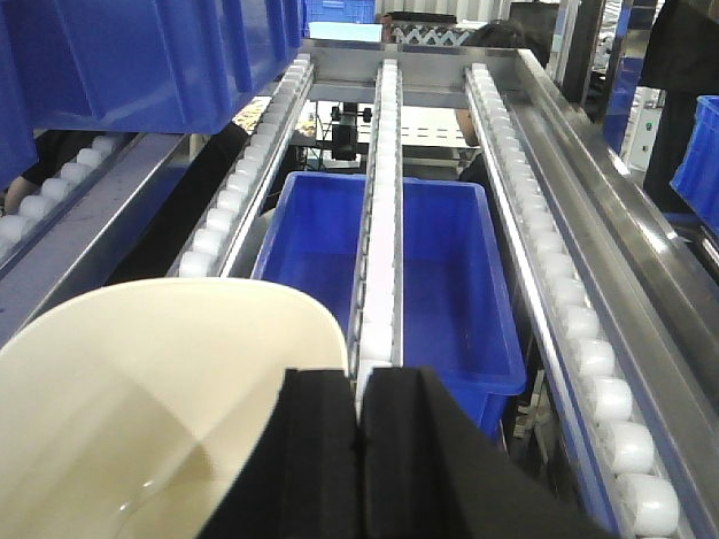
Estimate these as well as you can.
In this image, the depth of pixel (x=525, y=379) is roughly 66 cm.
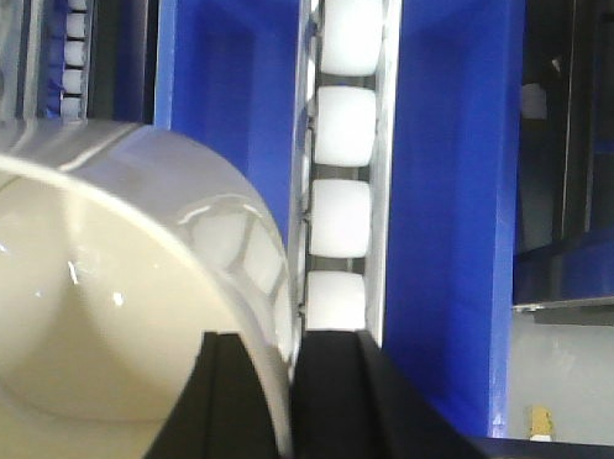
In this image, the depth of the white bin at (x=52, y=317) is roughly 16 cm.
